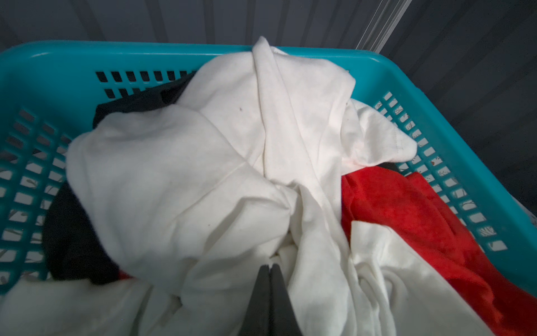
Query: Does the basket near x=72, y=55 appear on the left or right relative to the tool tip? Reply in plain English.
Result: left
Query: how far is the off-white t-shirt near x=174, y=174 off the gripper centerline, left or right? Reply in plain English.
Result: 0.049 m left, roughly.
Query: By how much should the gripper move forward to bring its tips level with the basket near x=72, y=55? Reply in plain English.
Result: Approx. 0.100 m.
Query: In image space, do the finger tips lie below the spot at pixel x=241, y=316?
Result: No.
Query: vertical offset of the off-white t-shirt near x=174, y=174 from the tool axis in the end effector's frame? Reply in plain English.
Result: The gripper should go 0.040 m up.
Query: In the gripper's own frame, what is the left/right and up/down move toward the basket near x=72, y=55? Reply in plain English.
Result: It's 0.143 m left and 0.095 m up in the gripper's frame.
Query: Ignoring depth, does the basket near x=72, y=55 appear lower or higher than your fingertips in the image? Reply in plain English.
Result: The basket near x=72, y=55 is higher in the image.
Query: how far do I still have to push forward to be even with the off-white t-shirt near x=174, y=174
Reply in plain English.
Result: About 0.027 m along the axis.
